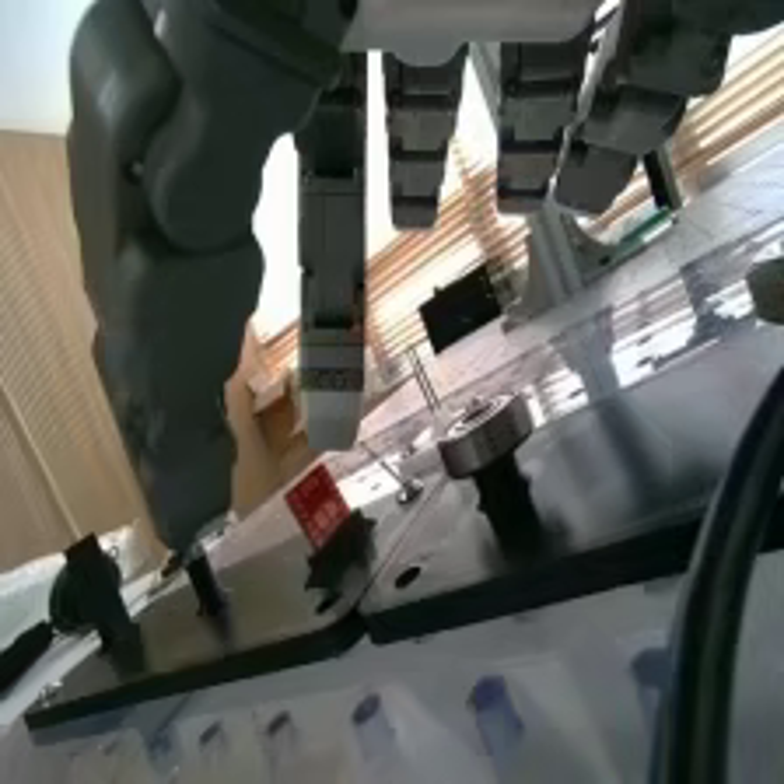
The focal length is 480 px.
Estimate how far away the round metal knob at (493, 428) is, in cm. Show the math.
True span ≈ 2.2 cm
Opposite edges: (442, 454), (526, 412)
Apparent span = sqrt((526 - 442)^2 + (454 - 412)^2) = 94 px
Distance from the camera = focal length * true span / apparent span = 480 * 2.2 / 94 = 11.2 cm
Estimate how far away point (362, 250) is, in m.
0.141
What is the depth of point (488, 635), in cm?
8.9
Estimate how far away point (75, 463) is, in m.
2.384
